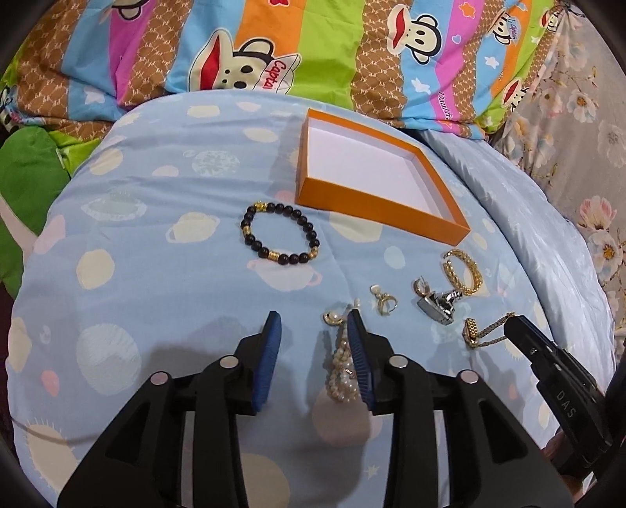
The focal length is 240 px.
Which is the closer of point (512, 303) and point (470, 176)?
point (512, 303)

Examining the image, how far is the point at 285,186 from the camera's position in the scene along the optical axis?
0.770 ft

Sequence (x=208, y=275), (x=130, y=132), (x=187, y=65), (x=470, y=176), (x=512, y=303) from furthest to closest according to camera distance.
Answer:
(x=470, y=176) > (x=187, y=65) > (x=512, y=303) > (x=130, y=132) > (x=208, y=275)

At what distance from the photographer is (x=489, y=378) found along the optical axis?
16.7 centimetres

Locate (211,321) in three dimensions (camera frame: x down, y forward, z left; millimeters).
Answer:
(42, 137, 63)

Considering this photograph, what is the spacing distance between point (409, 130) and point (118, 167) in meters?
0.626

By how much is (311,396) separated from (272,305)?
0.212 ft

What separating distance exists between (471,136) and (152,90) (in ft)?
3.108

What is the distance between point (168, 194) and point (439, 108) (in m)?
0.718

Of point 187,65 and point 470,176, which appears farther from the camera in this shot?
point 470,176

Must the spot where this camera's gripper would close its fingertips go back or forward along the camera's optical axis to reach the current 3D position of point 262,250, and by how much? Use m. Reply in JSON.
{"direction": "forward", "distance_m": 0.046}

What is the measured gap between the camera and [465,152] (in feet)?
1.631

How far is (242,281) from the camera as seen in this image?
0.161 metres

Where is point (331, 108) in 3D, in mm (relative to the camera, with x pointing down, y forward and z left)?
(-302, 433, -39)

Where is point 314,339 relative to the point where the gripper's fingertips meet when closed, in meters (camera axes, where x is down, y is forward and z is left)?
(0.021, 0.021, -0.001)

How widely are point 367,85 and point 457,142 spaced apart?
295 millimetres

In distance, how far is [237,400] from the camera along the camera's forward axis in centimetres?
6.3

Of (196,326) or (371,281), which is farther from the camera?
(371,281)

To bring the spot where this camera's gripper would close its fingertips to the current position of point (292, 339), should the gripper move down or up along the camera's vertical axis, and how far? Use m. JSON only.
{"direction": "down", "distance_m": 0.020}

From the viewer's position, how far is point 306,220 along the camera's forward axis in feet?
0.682

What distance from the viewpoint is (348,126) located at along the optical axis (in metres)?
0.350

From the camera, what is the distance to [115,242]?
0.462ft

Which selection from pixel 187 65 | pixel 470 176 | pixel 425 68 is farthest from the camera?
pixel 425 68

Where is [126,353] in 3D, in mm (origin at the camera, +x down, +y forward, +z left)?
(60, 104, 113)

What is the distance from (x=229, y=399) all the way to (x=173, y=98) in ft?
1.514

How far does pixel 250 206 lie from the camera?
7.87 inches

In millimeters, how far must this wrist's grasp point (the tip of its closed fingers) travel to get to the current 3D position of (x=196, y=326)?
72
